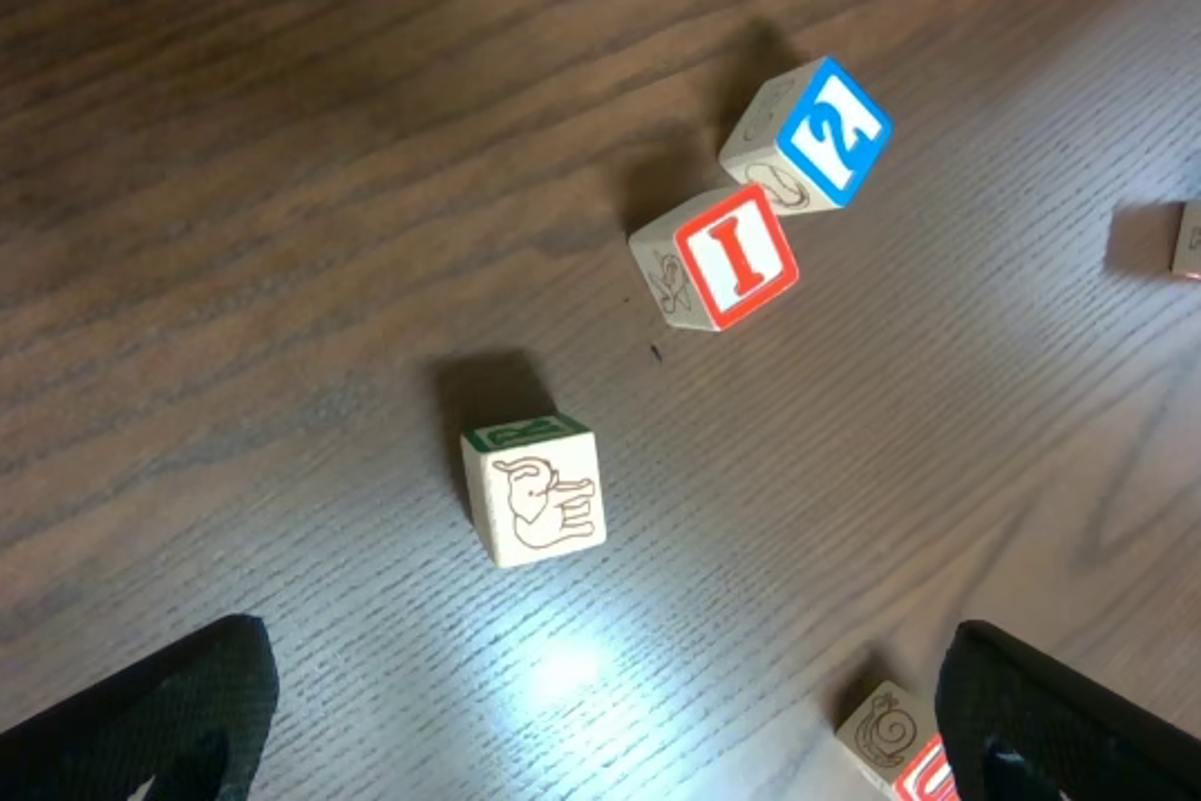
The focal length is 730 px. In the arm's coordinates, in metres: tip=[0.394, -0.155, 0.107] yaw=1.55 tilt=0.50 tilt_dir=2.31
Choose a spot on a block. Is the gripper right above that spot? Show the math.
Block: at (533, 466)
Spot straight below the gripper: (442, 472)
Error right in the picture ≈ 0.017 m
Error up in the picture ≈ 0.007 m
Picture right, in the arm's axes = (cos(yaw), sin(yaw)) = (cos(1.55), sin(1.55)) = (0.021, 1.000)
Picture up, in the arm's axes = (-sin(yaw), cos(yaw)) = (-1.000, 0.021)
Move = error right · picture right + error up · picture up = 0.017 · (0.021, 1.000) + 0.007 · (-1.000, 0.021) = (-0.007, 0.017) m
Target = tip + move = (0.394, -0.155) + (-0.007, 0.017) = (0.387, -0.138) m
Length of the move = √((-0.007)² + 0.017²) = 0.018 m
Lined up (within 0.02 m)? 0.018 < 0.02, so yes
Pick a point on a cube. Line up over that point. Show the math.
Cube: at (712, 251)
Spot straight below the gripper: (442, 472)
Error right in the picture ≈ 0.065 m
Error up in the picture ≈ 0.061 m
Picture right, in the arm's axes = (cos(yaw), sin(yaw)) = (cos(1.55), sin(1.55)) = (0.021, 1.000)
Picture up, in the arm's axes = (-sin(yaw), cos(yaw)) = (-1.000, 0.021)
Move = error right · picture right + error up · picture up = 0.065 · (0.021, 1.000) + 0.061 · (-1.000, 0.021) = (-0.060, 0.066) m
Target = tip + move = (0.394, -0.155) + (-0.060, 0.066) = (0.334, -0.089) m
Length of the move = √((-0.060)² + 0.066²) = 0.089 m
Lined up already (within 0.02 m)? 0.089 ≥ 0.02, so no
